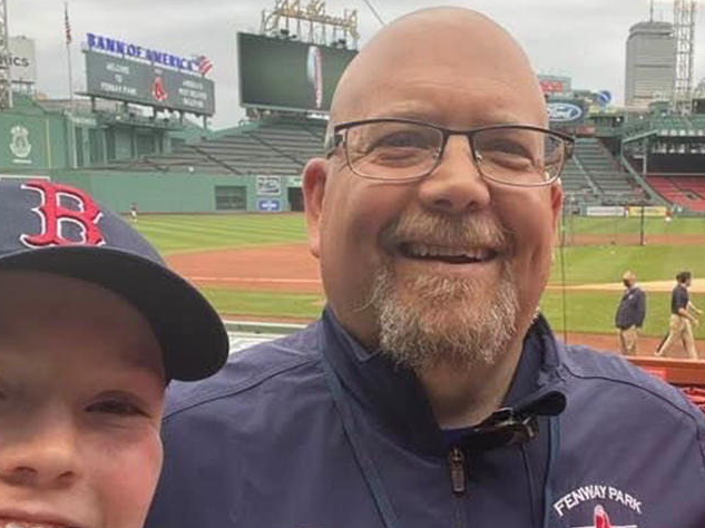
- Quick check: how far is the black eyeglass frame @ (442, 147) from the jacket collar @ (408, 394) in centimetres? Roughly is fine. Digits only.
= 15
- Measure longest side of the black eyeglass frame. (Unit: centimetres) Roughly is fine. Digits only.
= 15
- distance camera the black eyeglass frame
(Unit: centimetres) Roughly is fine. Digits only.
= 62
